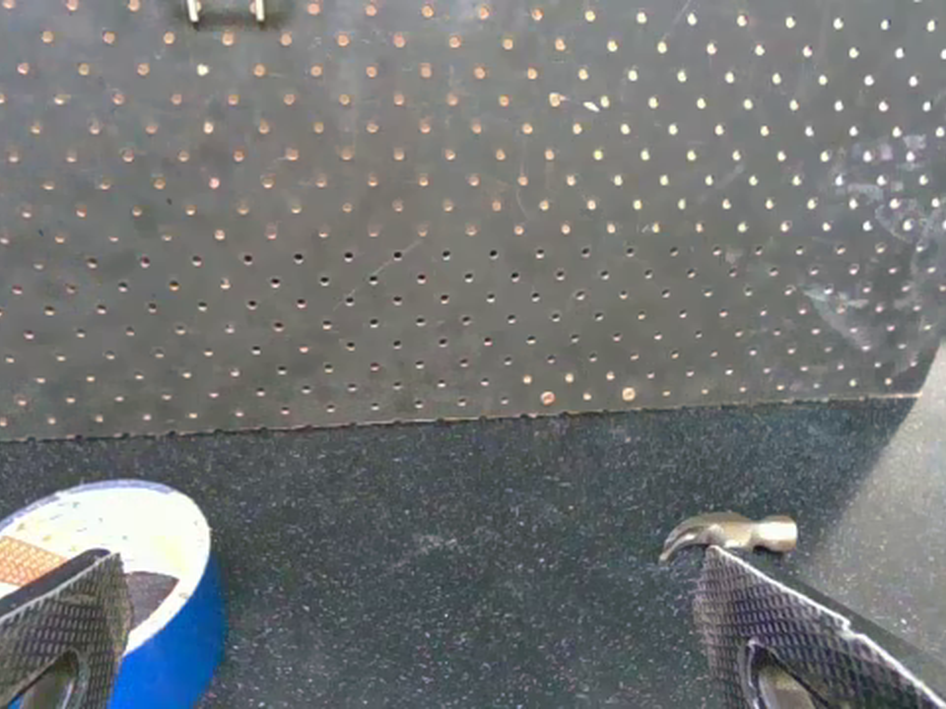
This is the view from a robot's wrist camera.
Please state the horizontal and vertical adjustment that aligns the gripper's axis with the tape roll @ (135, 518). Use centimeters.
The alignment correction needed for the tape roll @ (135, 518) in the gripper's frame is 11.9 centimeters left and 11.2 centimeters down.
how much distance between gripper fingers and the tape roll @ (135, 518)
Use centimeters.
Straight-line range from the fingertips to the tape roll @ (135, 518): 20.9 centimeters.
